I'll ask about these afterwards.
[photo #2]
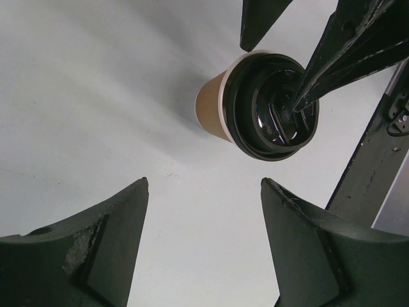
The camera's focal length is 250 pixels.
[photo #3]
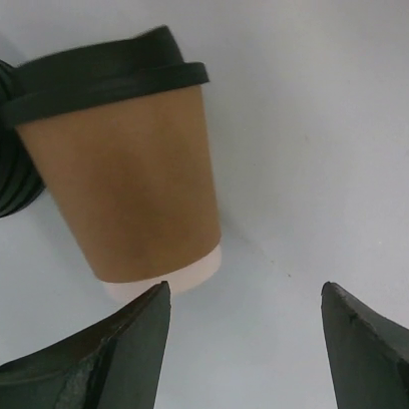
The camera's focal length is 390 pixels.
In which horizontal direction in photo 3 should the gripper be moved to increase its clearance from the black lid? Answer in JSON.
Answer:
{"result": "right"}
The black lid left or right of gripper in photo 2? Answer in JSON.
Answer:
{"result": "right"}
